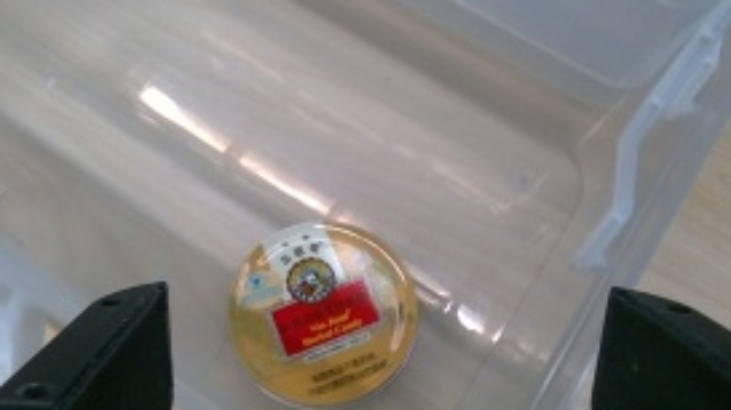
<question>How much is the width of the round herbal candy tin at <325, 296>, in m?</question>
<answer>0.069 m.</answer>
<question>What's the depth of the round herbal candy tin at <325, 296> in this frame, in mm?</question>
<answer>217 mm.</answer>
